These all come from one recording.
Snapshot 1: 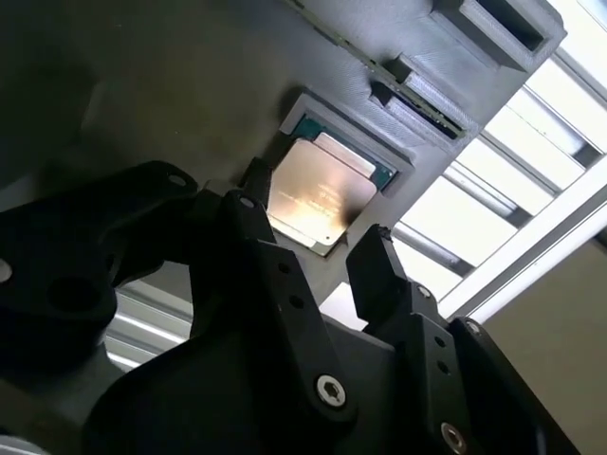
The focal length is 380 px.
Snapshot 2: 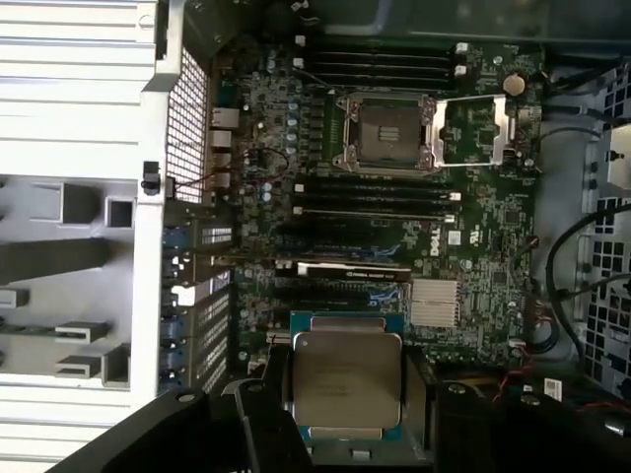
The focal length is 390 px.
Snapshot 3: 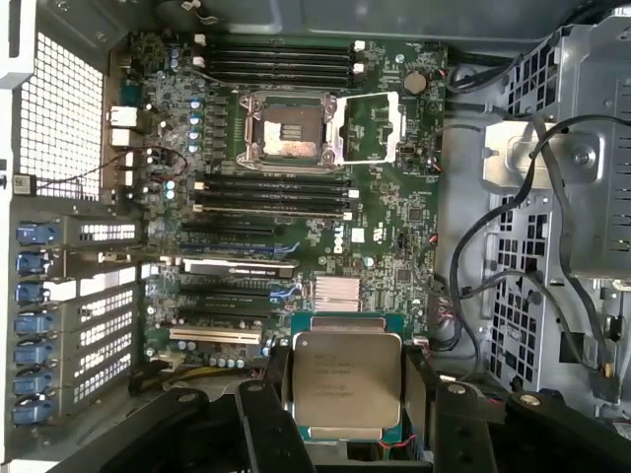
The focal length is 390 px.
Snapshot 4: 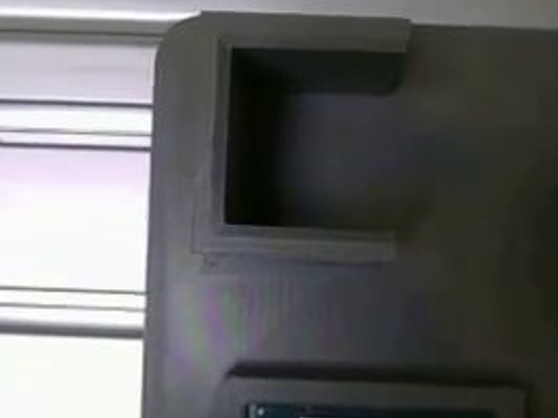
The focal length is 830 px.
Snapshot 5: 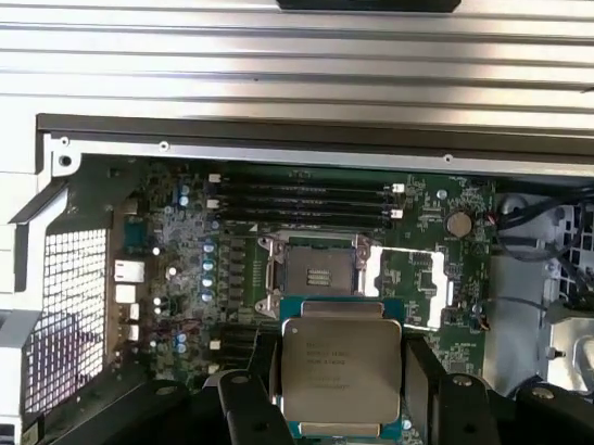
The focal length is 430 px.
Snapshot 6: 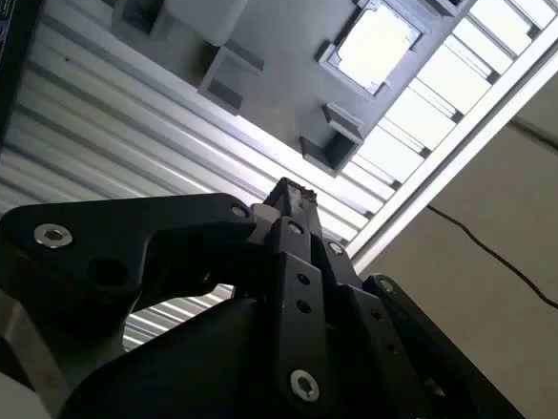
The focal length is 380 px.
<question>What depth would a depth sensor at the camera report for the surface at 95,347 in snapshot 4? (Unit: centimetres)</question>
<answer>17.6 centimetres</answer>
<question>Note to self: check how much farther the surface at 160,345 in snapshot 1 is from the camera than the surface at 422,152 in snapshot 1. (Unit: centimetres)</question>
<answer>7.5 centimetres</answer>
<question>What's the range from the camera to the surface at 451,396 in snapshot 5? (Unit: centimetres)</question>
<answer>10.5 centimetres</answer>
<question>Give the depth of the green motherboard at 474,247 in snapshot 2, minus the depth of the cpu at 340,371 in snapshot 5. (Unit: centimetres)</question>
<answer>21.7 centimetres</answer>
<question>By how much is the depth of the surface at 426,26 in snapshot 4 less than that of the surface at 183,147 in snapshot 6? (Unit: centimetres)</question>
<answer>16.8 centimetres</answer>
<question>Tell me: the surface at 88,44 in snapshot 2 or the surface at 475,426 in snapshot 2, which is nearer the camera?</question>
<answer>the surface at 475,426 in snapshot 2</answer>
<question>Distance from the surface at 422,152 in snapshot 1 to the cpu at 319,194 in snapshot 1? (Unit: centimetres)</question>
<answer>5.0 centimetres</answer>
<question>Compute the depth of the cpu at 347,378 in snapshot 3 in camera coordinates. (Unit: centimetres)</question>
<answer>15.4 centimetres</answer>
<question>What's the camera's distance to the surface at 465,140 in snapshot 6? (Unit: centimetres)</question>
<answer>34.2 centimetres</answer>
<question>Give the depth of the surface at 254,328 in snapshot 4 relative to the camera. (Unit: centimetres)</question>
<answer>16.7 centimetres</answer>
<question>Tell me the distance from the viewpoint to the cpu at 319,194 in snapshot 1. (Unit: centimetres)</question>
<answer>15.9 centimetres</answer>
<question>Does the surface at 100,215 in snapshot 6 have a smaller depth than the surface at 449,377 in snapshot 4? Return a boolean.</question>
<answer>true</answer>
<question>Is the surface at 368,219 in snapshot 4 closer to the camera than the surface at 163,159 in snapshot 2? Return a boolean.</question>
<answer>true</answer>
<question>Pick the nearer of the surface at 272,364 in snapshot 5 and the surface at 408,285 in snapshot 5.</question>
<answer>the surface at 272,364 in snapshot 5</answer>
